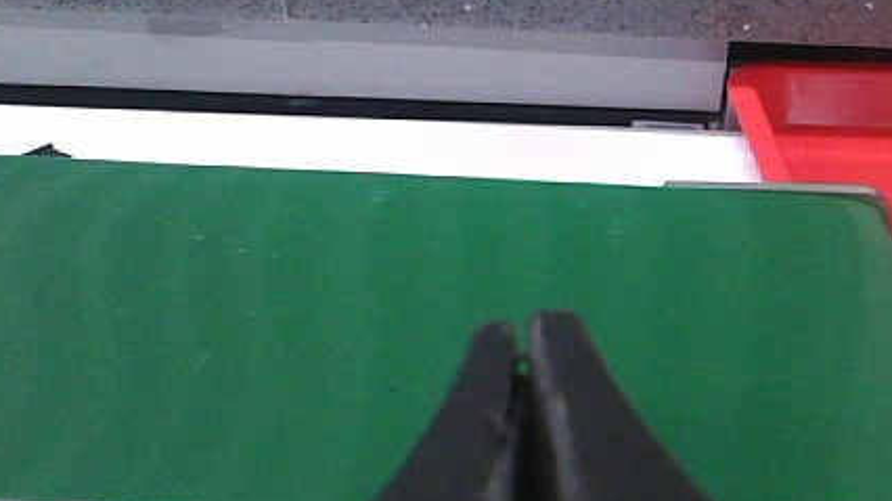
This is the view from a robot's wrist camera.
<question>The green conveyor belt sits on which side of the fingers, left or right?</question>
<answer>The green conveyor belt? left.</answer>
<question>Along the tool's pointing axis, how far past the tip is the green conveyor belt? (Unit: m)</question>
<answer>Close to 0.146 metres.</answer>
